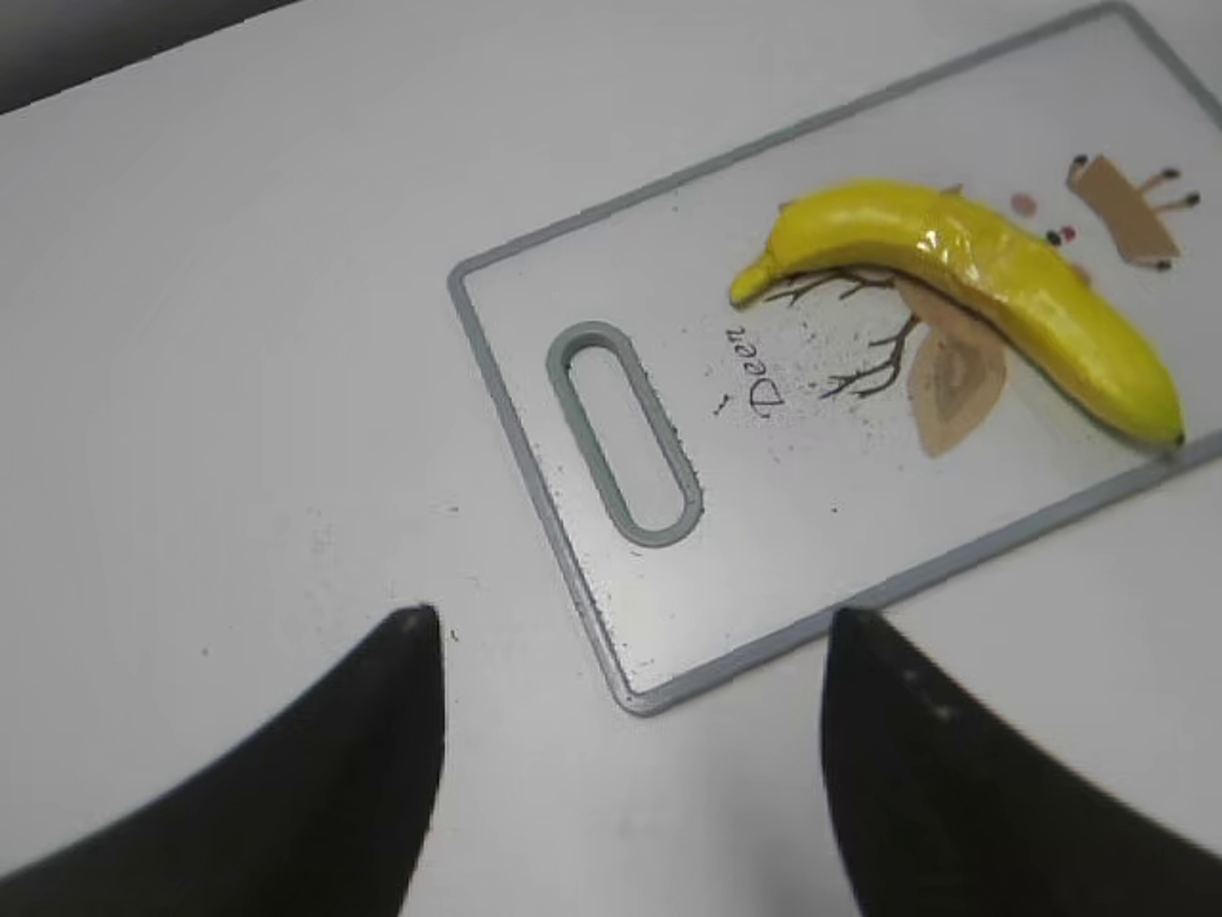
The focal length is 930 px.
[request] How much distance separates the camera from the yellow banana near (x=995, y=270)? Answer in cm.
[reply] 38.5 centimetres
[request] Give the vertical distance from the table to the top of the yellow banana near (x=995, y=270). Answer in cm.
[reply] 3.7 centimetres
